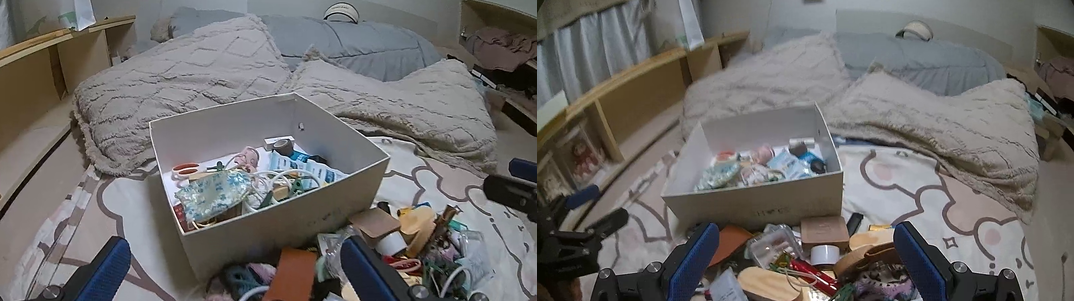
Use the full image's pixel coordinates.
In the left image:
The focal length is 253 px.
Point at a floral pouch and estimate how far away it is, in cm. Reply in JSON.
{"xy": [215, 195], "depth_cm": 33.9}
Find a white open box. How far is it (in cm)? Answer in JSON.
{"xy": [277, 226], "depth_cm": 27.7}
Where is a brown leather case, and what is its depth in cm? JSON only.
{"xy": [292, 279], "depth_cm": 25.1}
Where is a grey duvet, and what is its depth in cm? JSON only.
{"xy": [351, 43], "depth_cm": 80.5}
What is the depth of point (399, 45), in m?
0.79
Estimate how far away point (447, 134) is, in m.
0.45
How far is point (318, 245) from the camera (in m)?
0.32
